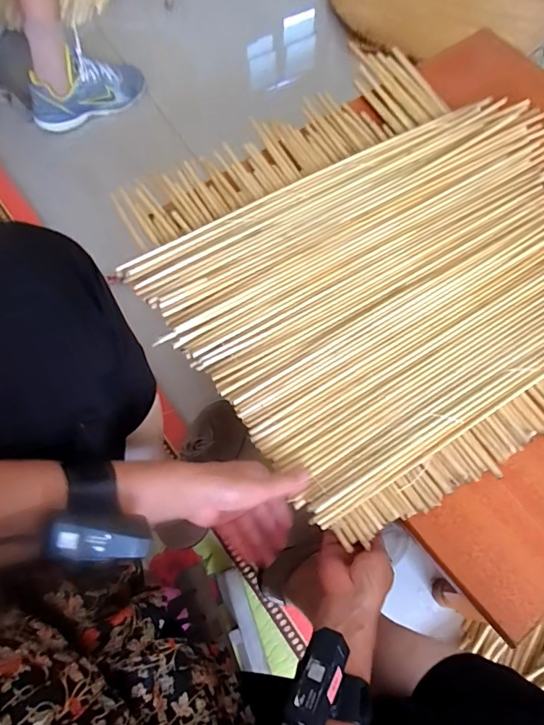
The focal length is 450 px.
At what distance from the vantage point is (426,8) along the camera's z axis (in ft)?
3.966

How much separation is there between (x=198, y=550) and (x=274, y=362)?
0.345m

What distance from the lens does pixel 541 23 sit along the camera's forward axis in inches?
47.96

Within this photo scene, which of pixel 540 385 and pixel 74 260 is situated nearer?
pixel 74 260

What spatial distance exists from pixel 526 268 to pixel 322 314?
28.3cm

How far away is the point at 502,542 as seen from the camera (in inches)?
18.17

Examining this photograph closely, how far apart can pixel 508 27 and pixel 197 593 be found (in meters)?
1.451

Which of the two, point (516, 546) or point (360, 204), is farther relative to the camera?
point (360, 204)

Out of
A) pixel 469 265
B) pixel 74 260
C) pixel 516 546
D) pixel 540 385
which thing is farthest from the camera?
pixel 469 265

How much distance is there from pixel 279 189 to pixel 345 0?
2.782 feet

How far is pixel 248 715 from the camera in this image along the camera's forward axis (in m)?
0.352

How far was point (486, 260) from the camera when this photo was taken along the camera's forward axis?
0.607 meters

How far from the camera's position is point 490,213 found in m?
0.646

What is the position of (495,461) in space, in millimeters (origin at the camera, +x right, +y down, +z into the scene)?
(259, 118, 489)

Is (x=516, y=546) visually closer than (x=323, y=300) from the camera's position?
Yes

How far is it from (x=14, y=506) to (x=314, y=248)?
1.511 ft

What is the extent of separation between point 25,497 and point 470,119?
769 millimetres

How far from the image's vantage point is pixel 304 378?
1.757ft

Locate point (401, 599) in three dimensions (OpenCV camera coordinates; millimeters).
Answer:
(210, 385, 659)

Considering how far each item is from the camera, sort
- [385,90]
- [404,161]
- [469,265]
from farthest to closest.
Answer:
1. [385,90]
2. [404,161]
3. [469,265]

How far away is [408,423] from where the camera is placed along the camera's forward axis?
1.644 feet

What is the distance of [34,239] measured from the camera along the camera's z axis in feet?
1.322

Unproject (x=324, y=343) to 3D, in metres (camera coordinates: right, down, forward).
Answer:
(0.068, -0.016, 0.556)
